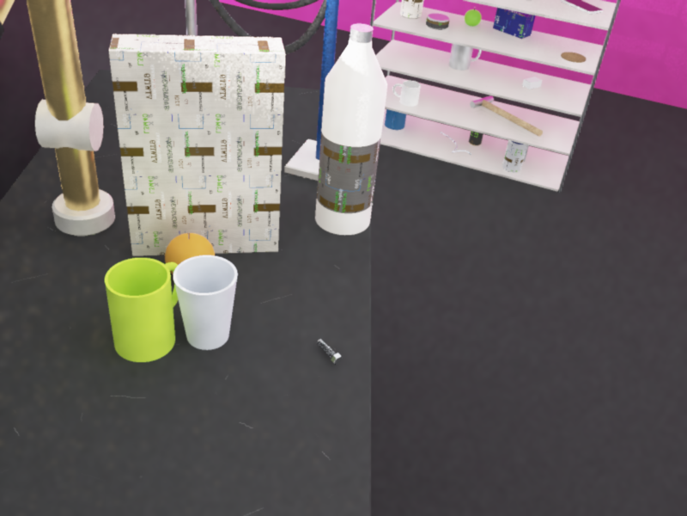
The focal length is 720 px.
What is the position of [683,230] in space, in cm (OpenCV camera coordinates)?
(122.3, -9.7, 258.8)

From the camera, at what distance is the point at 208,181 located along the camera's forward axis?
0.981m

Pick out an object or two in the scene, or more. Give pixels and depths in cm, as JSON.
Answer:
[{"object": "cup", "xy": [206, 308], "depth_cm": 84.7}, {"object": "mug", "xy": [142, 314], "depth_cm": 83.0}, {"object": "bolt", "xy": [330, 352], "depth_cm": 90.2}, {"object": "bottle", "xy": [350, 137], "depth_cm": 101.9}]

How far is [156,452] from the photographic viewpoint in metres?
0.772

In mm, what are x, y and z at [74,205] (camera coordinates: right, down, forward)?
(-392, -76, 1048)

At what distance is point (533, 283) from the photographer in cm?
226.8

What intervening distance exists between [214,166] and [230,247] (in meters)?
0.137

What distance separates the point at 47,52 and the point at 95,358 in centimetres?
38.6

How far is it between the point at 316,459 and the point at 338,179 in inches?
17.21

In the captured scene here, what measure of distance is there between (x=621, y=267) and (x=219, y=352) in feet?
5.989

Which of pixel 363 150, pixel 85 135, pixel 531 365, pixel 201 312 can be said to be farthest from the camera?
pixel 531 365

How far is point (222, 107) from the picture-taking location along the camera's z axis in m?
0.918

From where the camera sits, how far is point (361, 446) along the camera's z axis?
0.802m

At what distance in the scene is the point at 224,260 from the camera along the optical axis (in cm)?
88.6

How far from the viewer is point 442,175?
2.760 metres

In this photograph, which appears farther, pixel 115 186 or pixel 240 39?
pixel 115 186

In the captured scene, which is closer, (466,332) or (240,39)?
(240,39)

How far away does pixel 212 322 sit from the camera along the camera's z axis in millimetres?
868
